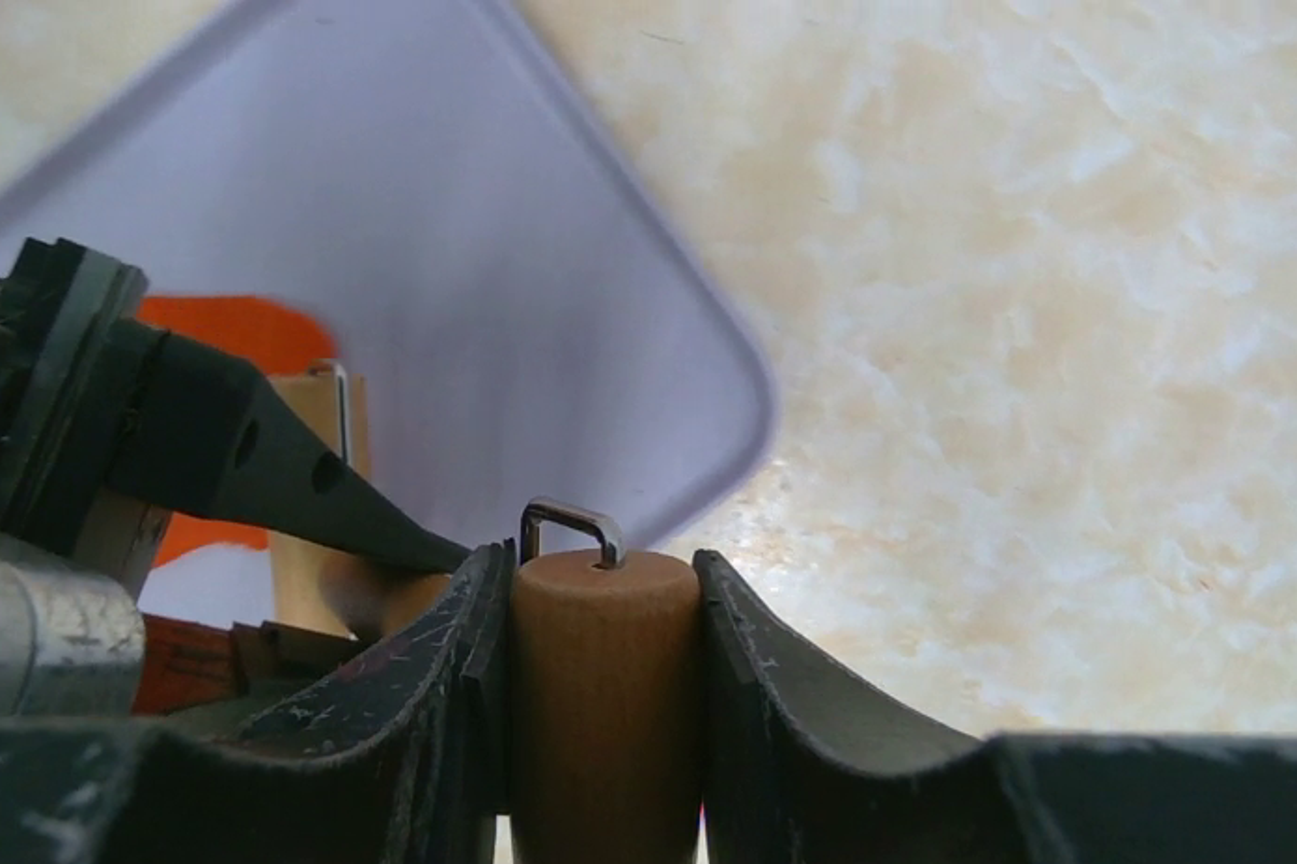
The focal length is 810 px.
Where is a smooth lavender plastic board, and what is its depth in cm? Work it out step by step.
Position in the image: (351, 163)
Edge pixels: (137, 84), (769, 430)
Apparent size = √((769 - 137)² + (430 - 84)²) = 721 px
Physical size ≈ 24.0 cm
Distance = focal length · physical size / apparent size = 810 · 24.0 / 721 = 27.0 cm
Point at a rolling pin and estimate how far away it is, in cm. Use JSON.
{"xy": [603, 611], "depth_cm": 11.5}
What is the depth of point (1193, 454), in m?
0.281
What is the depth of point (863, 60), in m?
0.266
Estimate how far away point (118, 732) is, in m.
0.036
